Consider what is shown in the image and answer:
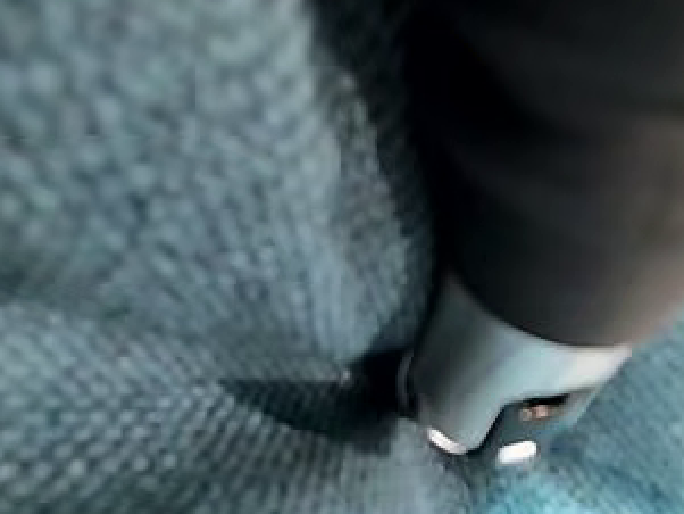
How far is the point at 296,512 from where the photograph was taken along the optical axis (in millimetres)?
77

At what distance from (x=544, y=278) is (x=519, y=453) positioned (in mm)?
35

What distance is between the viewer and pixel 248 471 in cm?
7.7

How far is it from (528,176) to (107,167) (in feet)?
0.13

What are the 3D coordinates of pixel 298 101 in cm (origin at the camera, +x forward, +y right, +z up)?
(6.7, -0.4, 1.5)

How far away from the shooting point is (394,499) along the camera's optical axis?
3.40 inches

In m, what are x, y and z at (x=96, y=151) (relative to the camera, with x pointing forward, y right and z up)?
(0.062, -0.022, 0.009)

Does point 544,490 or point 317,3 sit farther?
point 544,490

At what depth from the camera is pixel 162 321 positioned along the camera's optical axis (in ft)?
0.24

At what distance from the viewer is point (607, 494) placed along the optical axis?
9.8 cm

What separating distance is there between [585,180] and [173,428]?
0.05 meters

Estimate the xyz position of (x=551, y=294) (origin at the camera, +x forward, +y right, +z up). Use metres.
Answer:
(0.072, 0.022, -0.004)

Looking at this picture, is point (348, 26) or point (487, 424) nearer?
point (348, 26)

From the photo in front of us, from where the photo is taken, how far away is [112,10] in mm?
58

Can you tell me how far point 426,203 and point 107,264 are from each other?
0.04 meters

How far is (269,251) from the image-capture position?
0.237ft

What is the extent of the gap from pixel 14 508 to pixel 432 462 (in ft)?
0.17

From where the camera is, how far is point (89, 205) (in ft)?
0.21

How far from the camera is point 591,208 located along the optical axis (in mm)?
63
